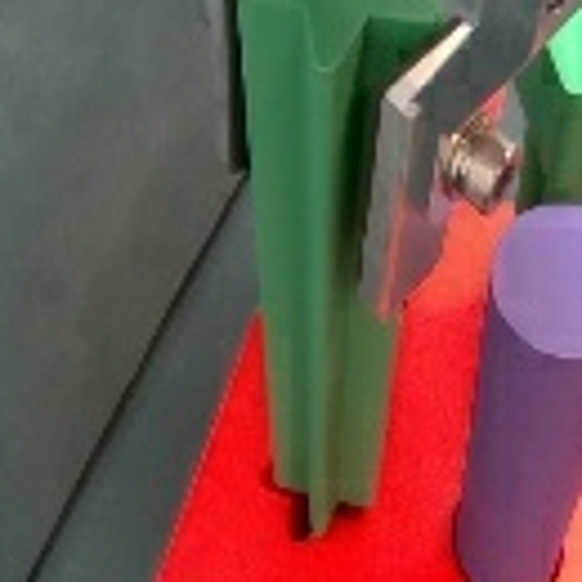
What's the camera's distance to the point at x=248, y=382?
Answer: ~26.9 cm.
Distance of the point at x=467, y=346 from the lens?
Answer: ~26.5 cm.
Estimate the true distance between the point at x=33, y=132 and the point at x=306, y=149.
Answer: ~22.2 cm.
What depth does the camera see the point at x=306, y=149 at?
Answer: ~13.5 cm.
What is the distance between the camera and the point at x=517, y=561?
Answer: ~19.9 cm.
